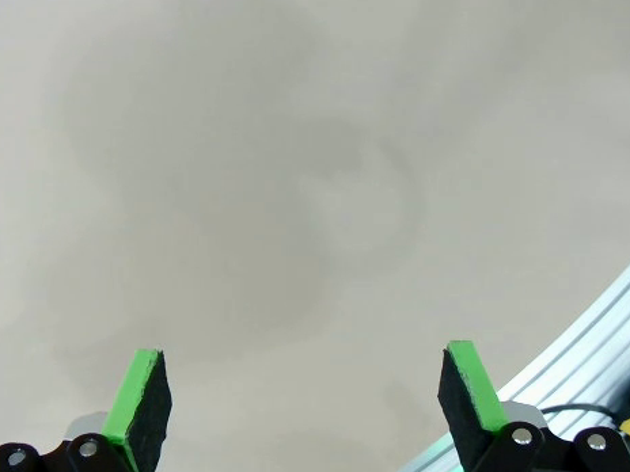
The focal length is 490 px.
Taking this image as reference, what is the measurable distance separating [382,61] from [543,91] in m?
0.107

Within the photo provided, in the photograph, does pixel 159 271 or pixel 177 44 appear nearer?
pixel 177 44

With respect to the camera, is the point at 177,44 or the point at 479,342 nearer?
the point at 177,44

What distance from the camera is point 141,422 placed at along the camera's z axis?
0.111m

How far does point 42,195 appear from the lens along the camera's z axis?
11.75 inches

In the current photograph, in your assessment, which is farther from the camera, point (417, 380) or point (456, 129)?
point (417, 380)

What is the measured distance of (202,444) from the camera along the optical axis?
33.0 centimetres

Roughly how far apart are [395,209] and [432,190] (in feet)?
0.084

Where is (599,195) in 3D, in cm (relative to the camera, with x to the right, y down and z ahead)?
(19.2, -2.6, 29.4)

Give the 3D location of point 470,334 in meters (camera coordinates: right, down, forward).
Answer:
(0.103, 0.066, 0.312)

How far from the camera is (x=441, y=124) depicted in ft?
0.946

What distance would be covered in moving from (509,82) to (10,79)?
1.096 ft

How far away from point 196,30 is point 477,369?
0.253 m

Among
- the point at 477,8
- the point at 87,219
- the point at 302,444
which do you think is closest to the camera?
the point at 477,8

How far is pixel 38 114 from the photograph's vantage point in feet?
0.947

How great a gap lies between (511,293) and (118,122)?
0.277 m

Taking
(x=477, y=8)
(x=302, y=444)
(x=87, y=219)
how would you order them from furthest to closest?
(x=302, y=444), (x=87, y=219), (x=477, y=8)

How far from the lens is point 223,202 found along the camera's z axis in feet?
0.979

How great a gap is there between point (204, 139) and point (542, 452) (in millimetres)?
254

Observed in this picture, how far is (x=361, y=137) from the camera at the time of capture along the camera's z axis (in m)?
0.290

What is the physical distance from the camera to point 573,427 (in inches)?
18.62

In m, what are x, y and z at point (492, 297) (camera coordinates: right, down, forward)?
(0.116, 0.041, 0.307)

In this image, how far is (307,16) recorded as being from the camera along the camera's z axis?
0.909ft
